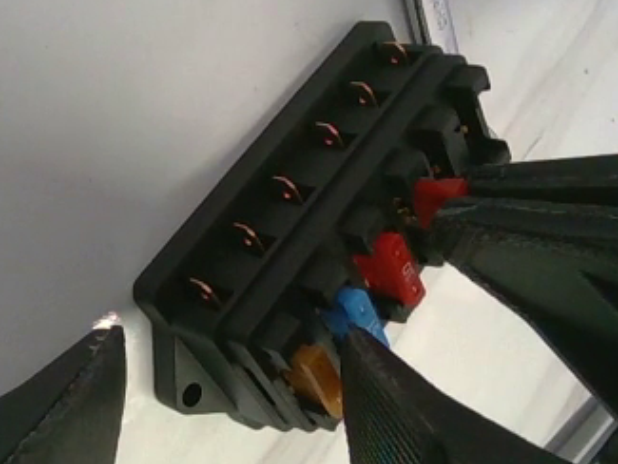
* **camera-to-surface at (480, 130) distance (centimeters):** 19.1
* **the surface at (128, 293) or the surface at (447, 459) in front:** surface at (447, 459)
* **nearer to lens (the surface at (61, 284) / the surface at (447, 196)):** surface at (61, 284)
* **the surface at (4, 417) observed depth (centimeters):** 9.2
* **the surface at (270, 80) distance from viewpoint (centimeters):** 17.3
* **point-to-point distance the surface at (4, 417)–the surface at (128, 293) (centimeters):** 6.2
